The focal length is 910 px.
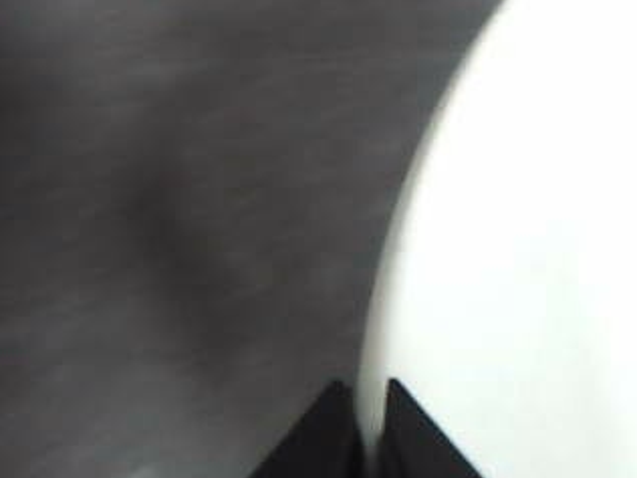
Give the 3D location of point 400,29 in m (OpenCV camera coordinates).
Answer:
(0.033, -0.085, 0.366)

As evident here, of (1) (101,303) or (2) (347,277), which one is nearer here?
(1) (101,303)

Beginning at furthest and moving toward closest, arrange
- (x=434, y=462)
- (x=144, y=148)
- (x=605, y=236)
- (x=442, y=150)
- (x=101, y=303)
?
(x=144, y=148) > (x=101, y=303) > (x=605, y=236) > (x=442, y=150) > (x=434, y=462)

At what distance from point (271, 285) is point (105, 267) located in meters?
0.054

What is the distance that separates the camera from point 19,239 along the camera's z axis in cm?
28.8

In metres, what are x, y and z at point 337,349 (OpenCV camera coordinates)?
(0.007, 0.038, 0.314)

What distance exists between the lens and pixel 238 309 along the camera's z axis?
1.002 ft

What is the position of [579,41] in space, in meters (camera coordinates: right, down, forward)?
(0.041, -0.031, 0.142)

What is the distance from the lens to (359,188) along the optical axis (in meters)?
0.337

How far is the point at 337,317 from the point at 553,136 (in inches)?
7.21

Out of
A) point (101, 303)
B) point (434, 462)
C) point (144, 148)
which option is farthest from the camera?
point (144, 148)

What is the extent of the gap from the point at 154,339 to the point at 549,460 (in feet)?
0.572

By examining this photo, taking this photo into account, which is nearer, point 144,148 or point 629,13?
point 629,13

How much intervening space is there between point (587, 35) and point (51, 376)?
0.197 metres

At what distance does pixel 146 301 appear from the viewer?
29.5 centimetres

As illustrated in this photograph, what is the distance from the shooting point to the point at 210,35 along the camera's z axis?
0.333 meters

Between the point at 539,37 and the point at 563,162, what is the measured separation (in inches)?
0.81

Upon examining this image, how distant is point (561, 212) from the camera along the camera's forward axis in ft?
0.476

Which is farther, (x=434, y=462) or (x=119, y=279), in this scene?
(x=119, y=279)

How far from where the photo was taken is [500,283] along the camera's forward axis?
0.140 m

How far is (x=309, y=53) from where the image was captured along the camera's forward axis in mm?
347

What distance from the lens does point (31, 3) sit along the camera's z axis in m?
0.312

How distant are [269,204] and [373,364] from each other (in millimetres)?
203
